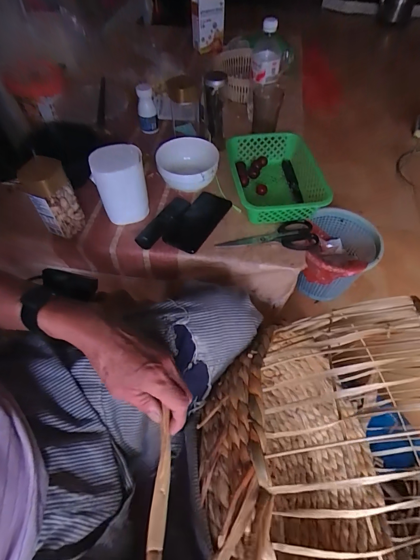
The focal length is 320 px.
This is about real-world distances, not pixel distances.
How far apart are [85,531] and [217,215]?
1.807ft

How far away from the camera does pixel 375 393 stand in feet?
2.40

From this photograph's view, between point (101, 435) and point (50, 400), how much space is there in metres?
0.08

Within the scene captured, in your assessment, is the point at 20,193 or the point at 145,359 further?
the point at 20,193

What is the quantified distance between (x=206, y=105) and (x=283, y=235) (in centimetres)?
39.6

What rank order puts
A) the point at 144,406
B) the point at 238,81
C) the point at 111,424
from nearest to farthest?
the point at 144,406 < the point at 111,424 < the point at 238,81

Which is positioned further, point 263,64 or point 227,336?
point 263,64

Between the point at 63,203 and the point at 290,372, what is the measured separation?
60.1 cm

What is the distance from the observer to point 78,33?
1.00m

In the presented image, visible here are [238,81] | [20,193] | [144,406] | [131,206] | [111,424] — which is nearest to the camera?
[144,406]

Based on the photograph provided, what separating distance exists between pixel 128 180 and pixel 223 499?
1.667 feet

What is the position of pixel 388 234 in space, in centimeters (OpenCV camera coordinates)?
(66.9, -17.2, 119.5)

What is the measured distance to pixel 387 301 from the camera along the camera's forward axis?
60.7 centimetres

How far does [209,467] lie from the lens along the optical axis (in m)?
0.39

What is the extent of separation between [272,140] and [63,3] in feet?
2.56

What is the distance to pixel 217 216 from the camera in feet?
2.22

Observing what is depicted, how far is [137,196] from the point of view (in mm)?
606

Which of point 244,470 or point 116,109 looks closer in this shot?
point 244,470

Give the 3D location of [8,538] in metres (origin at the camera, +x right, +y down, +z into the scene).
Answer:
(-0.171, 0.220, 0.271)

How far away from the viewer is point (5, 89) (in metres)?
0.76

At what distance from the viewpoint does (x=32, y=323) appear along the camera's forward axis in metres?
0.38

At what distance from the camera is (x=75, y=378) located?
16.67 inches

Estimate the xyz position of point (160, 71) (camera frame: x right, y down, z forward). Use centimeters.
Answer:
(-13.6, -56.7, 86.5)
